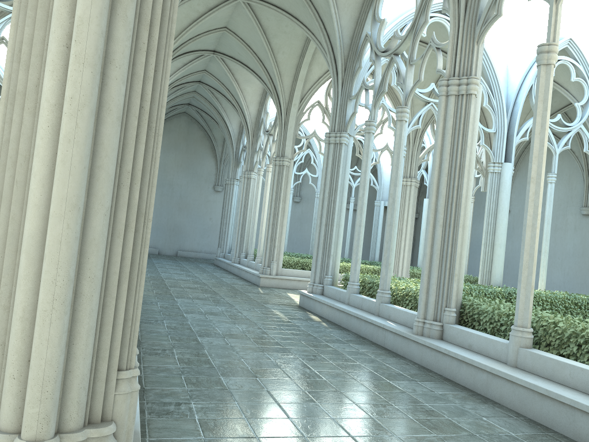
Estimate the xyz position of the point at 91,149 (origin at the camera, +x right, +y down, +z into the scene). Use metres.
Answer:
(-0.86, -0.30, 2.16)

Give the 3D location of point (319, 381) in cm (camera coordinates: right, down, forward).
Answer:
(27, 175, 554)

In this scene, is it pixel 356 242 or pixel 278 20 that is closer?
pixel 356 242

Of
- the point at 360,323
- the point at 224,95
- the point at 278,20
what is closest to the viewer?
the point at 360,323

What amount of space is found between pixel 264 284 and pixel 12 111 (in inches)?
539

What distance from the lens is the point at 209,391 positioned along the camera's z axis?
4.79m

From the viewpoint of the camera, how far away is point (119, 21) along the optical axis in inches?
87.0

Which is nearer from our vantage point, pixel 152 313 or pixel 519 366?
pixel 519 366

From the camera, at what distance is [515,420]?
4913mm

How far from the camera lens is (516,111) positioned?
13293mm

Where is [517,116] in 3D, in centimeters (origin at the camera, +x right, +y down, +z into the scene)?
(578, -270, 1319)

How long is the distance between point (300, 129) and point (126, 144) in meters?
23.4

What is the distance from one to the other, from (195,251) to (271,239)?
42.2ft

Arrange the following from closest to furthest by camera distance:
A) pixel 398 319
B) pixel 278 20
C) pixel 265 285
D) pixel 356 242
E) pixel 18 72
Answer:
pixel 18 72 → pixel 398 319 → pixel 356 242 → pixel 278 20 → pixel 265 285

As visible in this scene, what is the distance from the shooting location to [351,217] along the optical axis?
26179 mm

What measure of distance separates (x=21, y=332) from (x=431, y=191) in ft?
20.2

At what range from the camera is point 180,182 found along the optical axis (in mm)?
27690

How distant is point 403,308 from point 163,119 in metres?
6.66

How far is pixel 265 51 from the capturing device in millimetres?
15341

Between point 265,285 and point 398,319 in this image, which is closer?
point 398,319

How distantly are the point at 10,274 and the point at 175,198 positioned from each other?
85.3 feet

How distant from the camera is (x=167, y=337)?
6928 mm

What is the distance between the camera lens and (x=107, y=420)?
7.58 feet
